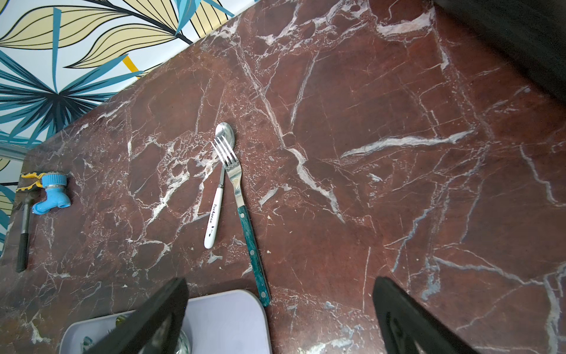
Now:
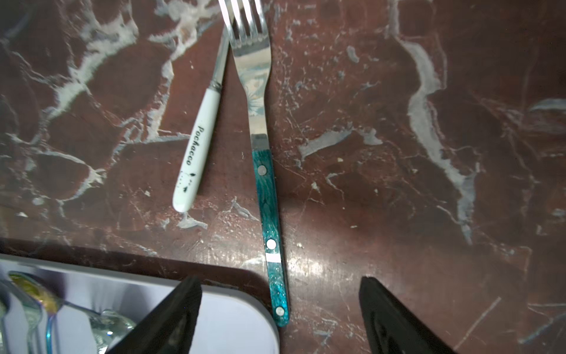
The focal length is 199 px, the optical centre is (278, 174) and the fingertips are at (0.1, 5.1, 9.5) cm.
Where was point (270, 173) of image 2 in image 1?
[246, 216]
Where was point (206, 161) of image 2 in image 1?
[219, 220]
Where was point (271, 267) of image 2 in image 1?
[254, 266]
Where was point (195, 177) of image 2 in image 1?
[214, 228]
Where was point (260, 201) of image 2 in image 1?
[244, 231]
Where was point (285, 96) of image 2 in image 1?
[249, 182]
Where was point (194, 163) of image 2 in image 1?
[213, 221]
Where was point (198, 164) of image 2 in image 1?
[215, 221]
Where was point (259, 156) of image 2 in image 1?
[240, 209]
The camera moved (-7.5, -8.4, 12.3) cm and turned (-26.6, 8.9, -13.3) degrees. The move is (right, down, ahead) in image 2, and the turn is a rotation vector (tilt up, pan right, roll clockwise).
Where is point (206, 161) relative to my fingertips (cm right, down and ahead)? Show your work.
In image 1: (219, 220)
Lens distortion: small, but non-square pixels can throw off triangulation
Depth by eye ≈ 14.3 cm
Right of the camera = (x − centre x) × depth ÷ focal length = (206 − 278) × 14.3 ÷ 199 = -5.2 cm
Down from the camera = (y − centre y) × depth ÷ focal length = (161 − 174) × 14.3 ÷ 199 = -0.9 cm
From the fingertips = (right, down, depth) − fingertips = (-5.2, -0.9, 14.3) − (0.1, 5.1, 9.5) = (-5.3, -6.0, 4.8) cm
Would closing now pinch that exact spot? no
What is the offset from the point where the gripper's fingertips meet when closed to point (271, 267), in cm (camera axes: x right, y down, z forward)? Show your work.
In image 1: (254, 266)
Lens distortion: small
Corrected for the turn = (254, 266) rotated by (26.6, -8.9, 13.3) degrees = (216, 159)
Shift in y = 159 − 267 = -108 px
Pixels from centre = 159 − 174 = -15 px
Depth = (focal length × move down − pixels from centre × move ahead) ÷ shift = (199 × (-8.4) − (-15) × 12.3) ÷ (-108) = (-1671.6 − (-184.5)) ÷ (-108) = -1487.1 ÷ (-108) = 13.8 cm
Right of the camera ≈ -0.5 cm
Down from the camera ≈ 6.0 cm
From the fingertips = (right, down, depth) − fingertips = (-0.5, 6.0, 13.8) − (0.1, 5.1, 9.5) = (-0.6, 0.9, 4.3) cm
Would closing now pinch that exact spot? no
